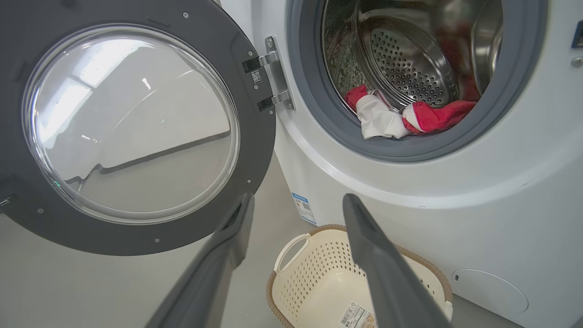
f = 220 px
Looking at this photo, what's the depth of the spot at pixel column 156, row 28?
approximately 300 mm
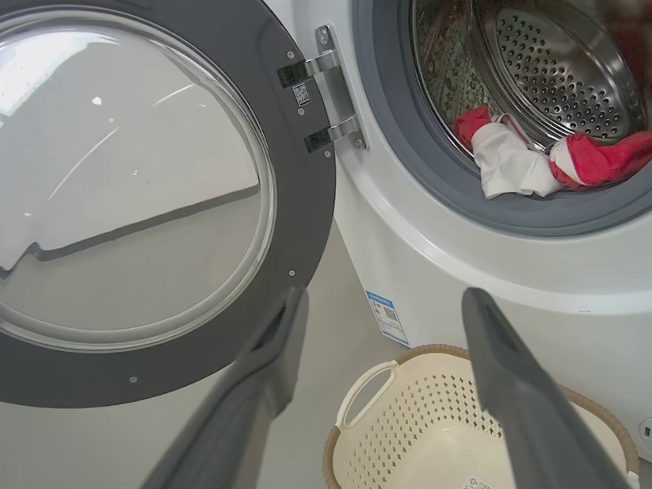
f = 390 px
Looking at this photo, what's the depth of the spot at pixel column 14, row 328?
approximately 351 mm
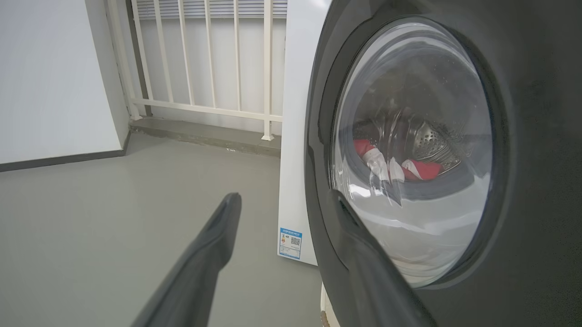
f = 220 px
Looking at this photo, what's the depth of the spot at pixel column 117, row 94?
approximately 1150 mm
